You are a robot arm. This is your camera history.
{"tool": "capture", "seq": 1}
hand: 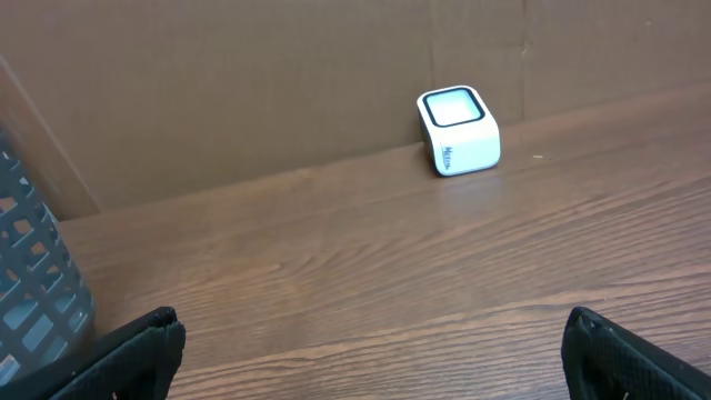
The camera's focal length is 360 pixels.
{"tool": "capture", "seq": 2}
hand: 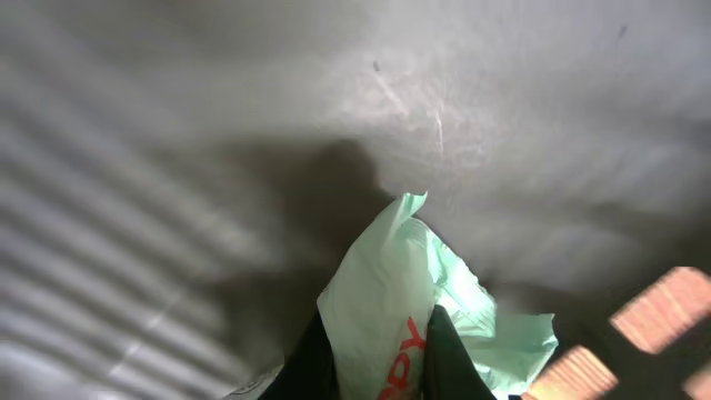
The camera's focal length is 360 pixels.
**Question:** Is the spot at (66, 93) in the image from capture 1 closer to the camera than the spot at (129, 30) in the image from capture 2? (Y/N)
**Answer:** N.

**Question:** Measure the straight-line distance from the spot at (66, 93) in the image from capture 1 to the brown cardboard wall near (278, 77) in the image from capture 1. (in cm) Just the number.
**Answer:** 35.0

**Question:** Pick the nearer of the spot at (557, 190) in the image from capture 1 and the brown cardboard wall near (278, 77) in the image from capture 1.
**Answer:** spot at (557, 190) in the image from capture 1

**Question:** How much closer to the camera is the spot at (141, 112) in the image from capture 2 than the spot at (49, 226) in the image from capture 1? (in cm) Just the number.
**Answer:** 21.3

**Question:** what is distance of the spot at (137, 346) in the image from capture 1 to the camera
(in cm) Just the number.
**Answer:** 7.9

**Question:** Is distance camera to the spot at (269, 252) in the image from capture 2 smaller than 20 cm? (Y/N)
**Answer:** Y.

